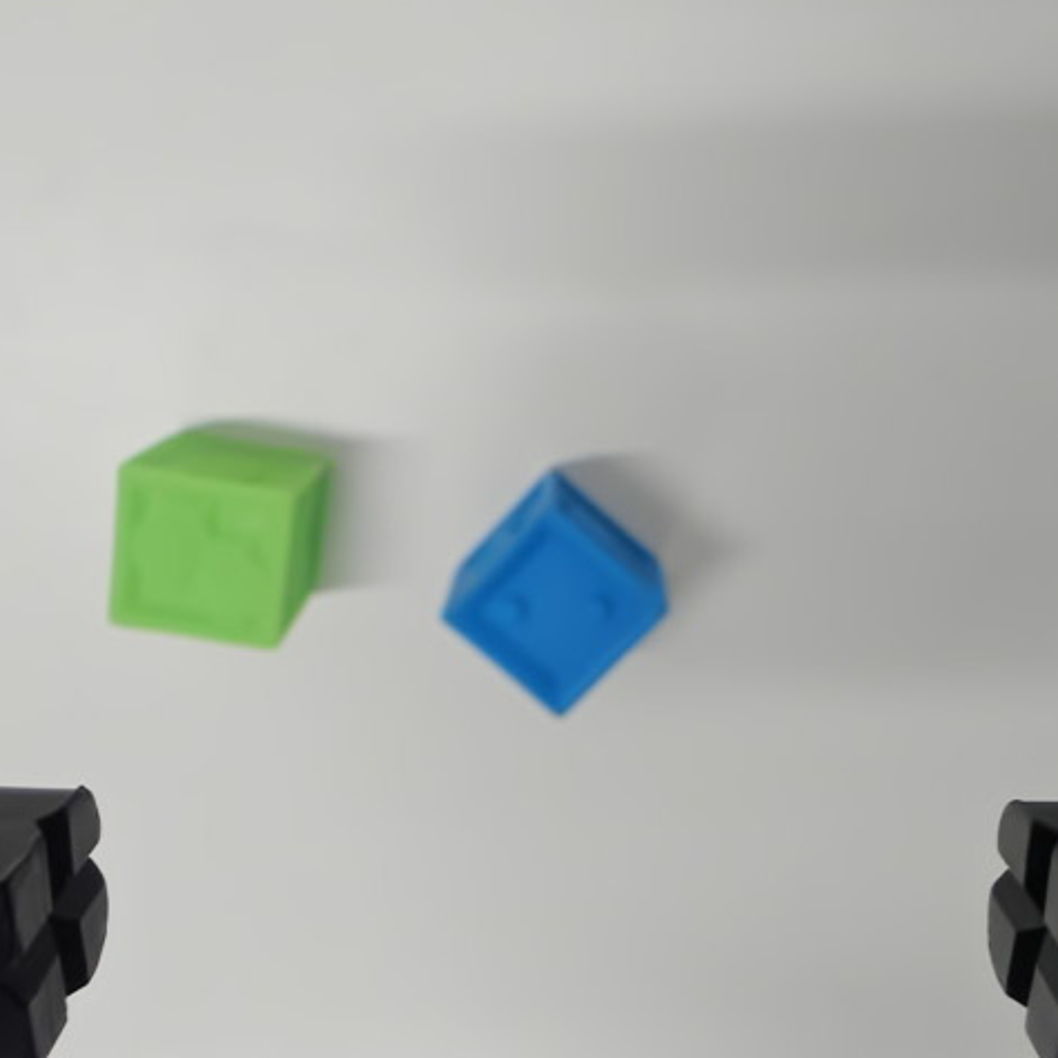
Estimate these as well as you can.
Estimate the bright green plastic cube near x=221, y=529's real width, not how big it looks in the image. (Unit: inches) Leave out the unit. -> 2.7
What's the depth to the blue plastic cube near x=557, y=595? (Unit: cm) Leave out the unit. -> 36.4
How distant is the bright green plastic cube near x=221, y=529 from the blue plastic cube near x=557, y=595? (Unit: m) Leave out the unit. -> 0.109
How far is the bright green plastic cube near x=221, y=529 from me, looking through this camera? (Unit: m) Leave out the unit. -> 0.357
